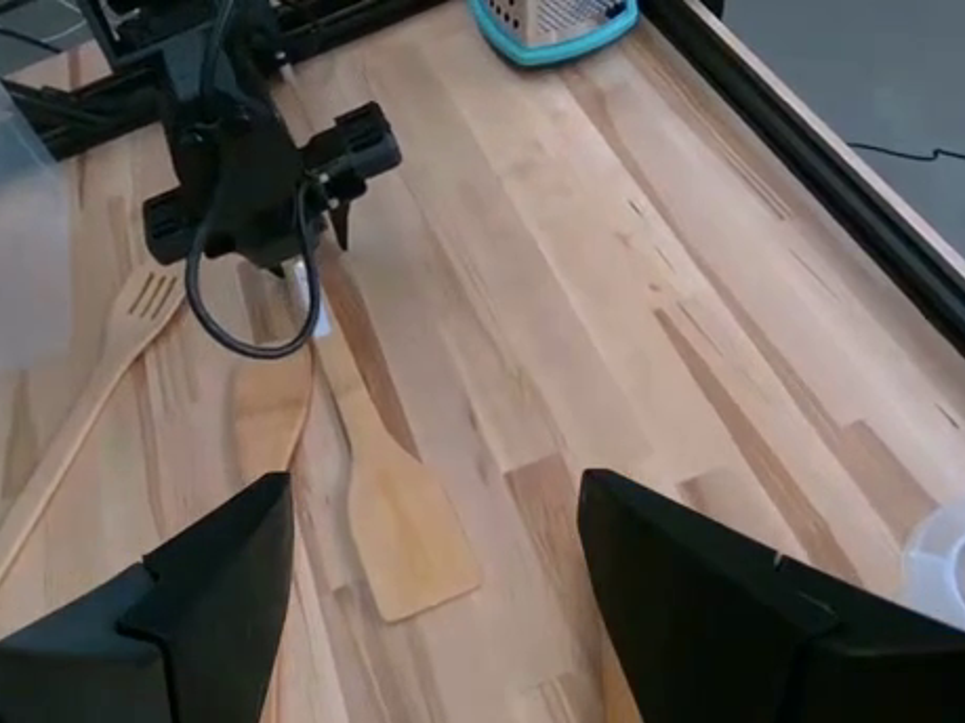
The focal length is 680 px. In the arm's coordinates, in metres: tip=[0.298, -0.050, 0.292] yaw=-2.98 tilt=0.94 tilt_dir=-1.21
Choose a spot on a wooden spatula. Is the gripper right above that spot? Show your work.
Wooden spatula: pixel (408, 536)
Spot straight below the gripper: (551, 704)
Offset right in the picture ~ -0.074 m
Offset up in the picture ~ 0.096 m
Picture right, in the arm's axes = (cos(yaw), sin(yaw)) = (cos(-2.98), sin(-2.98)) = (-0.987, -0.161)
Picture up, in the arm's axes = (-sin(yaw), cos(yaw)) = (0.161, -0.987)
Move = offset right * picture right + offset up * picture up = -0.074 * (-0.987, -0.161) + 0.096 * (0.161, -0.987) = (0.088, -0.083) m
Target = tip + move = (0.298, -0.050) + (0.088, -0.083) = (0.386, -0.133) m
Distance to move = sqrt(0.088**2 + (-0.083)**2) = 0.121 m
Lined up (within 0.02 m)? 0.121 >= 0.02, so no
